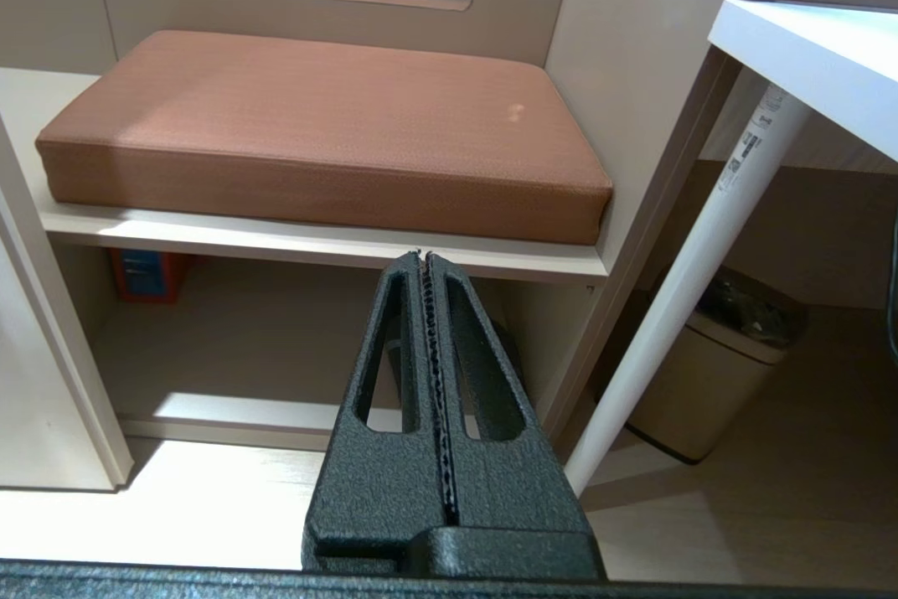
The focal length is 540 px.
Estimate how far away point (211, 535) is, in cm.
80.8
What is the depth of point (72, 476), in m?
0.807
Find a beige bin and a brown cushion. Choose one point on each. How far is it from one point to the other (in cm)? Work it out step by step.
Beige bin: pixel (719, 363), depth ~ 82.2 cm
Brown cushion: pixel (253, 126), depth ~ 66.9 cm
Gap across the image ~ 75.1 cm
Depth gap = 82.2 - 66.9 = 15.3 cm
Total distance = sqrt(gap across the image**2 + depth gap**2) = sqrt(75.1**2 + 15.3**2) = 76.6 cm
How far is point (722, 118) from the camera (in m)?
0.519
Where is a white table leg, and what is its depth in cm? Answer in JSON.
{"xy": [781, 111], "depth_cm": 43.6}
